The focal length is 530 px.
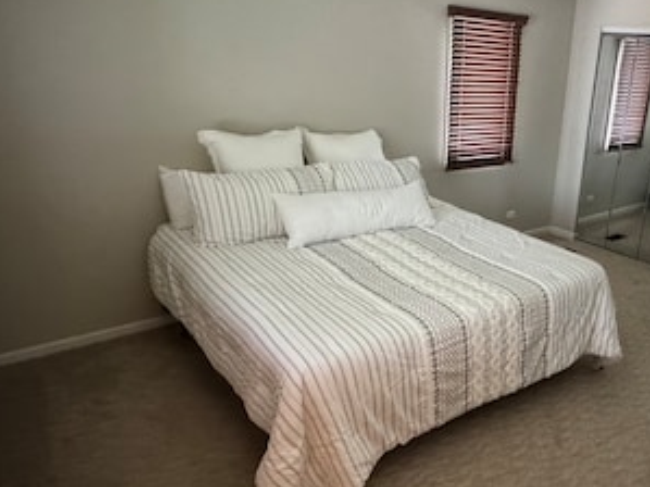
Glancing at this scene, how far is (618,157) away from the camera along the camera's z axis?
13.5ft

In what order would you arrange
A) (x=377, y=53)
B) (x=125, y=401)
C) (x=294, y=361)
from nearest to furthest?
(x=294, y=361)
(x=125, y=401)
(x=377, y=53)

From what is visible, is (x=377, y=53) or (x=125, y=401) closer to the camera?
(x=125, y=401)

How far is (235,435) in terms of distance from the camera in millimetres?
2403

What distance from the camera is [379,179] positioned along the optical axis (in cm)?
333

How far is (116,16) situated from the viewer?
9.95 ft

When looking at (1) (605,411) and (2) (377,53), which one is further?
(2) (377,53)

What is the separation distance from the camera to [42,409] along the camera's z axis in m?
2.76

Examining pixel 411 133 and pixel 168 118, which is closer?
pixel 168 118

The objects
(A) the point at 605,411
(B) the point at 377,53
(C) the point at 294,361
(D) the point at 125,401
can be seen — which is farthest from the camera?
(B) the point at 377,53

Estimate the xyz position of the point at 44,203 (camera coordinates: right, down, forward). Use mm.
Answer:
(-1275, -171, 3119)

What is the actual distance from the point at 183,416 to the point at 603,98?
12.8 feet

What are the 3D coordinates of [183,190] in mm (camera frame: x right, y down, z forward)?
(-667, -261, 3160)

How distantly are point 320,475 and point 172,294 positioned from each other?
1.49 m

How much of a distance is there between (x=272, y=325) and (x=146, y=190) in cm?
148

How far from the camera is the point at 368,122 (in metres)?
3.75

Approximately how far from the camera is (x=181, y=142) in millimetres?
3294

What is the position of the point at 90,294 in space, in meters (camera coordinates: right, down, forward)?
(-1.16, 0.30, 3.31)

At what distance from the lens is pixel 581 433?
7.02ft

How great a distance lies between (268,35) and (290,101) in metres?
0.37

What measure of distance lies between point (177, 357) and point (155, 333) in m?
0.34

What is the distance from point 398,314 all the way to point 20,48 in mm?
2110

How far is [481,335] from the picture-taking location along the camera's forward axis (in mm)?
2095
